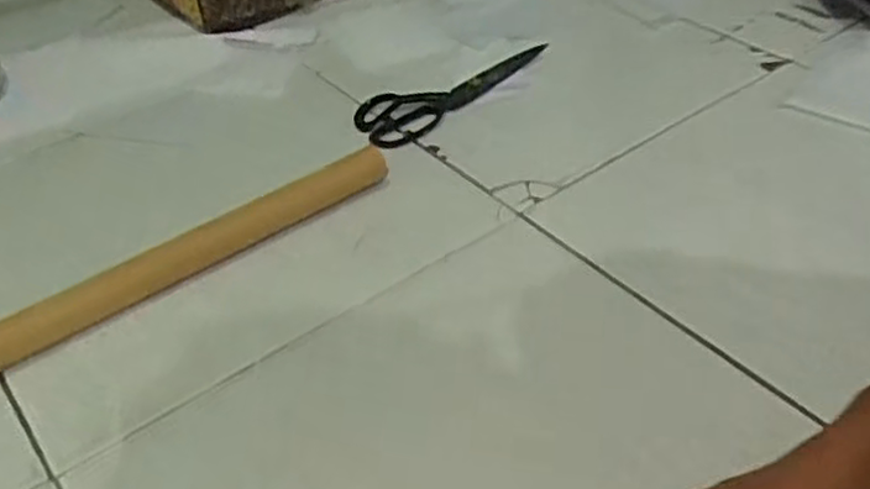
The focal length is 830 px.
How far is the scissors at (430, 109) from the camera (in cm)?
86.5
